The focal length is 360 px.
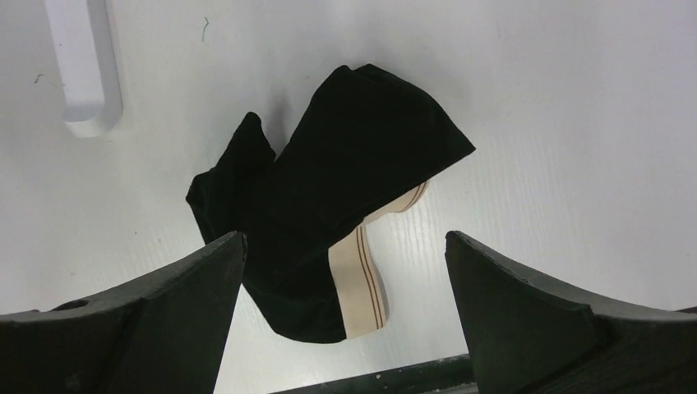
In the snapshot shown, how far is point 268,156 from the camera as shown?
9.91 inches

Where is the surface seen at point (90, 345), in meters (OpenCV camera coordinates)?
(-0.044, 0.026, 0.061)

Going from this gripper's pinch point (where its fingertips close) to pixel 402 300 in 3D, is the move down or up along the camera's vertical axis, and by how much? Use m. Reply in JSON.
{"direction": "down", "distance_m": 0.069}

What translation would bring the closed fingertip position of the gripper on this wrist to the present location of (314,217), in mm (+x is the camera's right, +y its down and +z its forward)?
(-20, -4, 84)

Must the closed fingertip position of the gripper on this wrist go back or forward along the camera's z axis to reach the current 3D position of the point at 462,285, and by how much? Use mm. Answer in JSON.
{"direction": "back", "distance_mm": 21}

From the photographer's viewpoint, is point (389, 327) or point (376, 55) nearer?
point (376, 55)

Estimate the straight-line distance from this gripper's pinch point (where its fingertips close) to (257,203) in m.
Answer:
0.108

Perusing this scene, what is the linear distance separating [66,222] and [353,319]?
0.249 meters

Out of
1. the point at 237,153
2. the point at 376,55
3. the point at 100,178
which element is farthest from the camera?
the point at 100,178

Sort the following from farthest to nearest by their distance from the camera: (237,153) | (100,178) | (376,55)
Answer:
(100,178) → (376,55) → (237,153)

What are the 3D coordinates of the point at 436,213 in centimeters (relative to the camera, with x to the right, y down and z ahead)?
(7.1, 1.2, 28.1)

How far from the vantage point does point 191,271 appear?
99 millimetres

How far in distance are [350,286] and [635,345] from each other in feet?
0.788

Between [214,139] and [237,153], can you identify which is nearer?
[237,153]

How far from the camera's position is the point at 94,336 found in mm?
62

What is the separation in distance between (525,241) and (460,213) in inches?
2.30

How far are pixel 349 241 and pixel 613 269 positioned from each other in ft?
0.711

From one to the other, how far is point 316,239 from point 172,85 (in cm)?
16.2

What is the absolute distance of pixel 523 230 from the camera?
0.926 feet

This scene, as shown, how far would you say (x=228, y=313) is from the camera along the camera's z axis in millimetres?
130

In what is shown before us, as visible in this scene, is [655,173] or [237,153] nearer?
[237,153]

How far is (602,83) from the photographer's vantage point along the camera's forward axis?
0.259 m

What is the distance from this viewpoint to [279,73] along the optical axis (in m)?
0.263

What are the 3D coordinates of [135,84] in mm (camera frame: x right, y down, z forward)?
(-160, -87, 267)

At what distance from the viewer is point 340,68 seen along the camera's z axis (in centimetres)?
24.0

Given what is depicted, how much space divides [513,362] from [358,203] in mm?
149

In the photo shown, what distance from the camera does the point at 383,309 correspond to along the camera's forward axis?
0.292 metres
